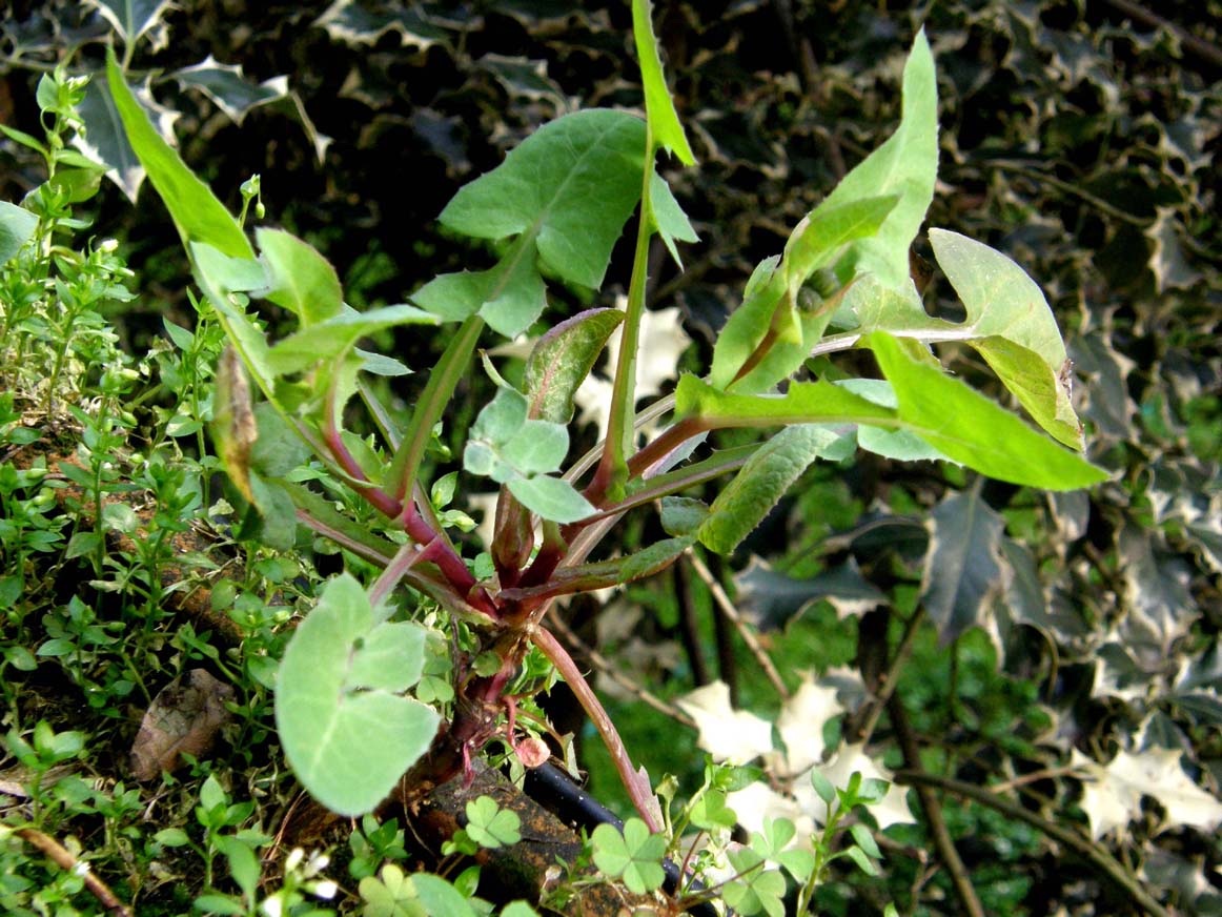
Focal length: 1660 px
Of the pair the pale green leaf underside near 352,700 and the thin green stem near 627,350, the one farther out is the thin green stem.
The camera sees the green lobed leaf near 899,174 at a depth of 486 millimeters.
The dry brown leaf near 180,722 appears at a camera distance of 543 millimeters.
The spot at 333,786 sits 414 millimeters from the camera.
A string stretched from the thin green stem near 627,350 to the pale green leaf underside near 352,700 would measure 154 millimeters.
